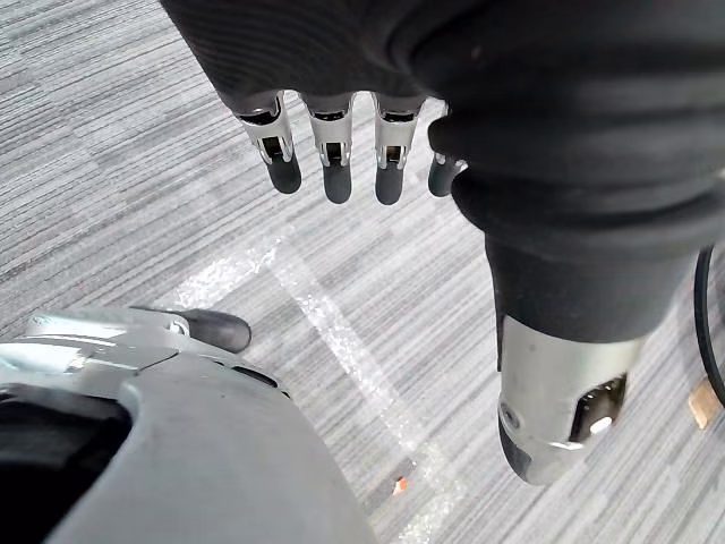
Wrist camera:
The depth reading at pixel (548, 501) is 29.3 inches.
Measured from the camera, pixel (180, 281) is 20.8 inches away.
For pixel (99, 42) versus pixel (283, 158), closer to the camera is pixel (283, 158).
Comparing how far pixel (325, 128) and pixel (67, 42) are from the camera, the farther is pixel (67, 42).
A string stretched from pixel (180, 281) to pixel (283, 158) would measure 18.0 inches.
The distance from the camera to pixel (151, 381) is 8.0 inches.
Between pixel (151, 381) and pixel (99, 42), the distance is 22.8 inches.
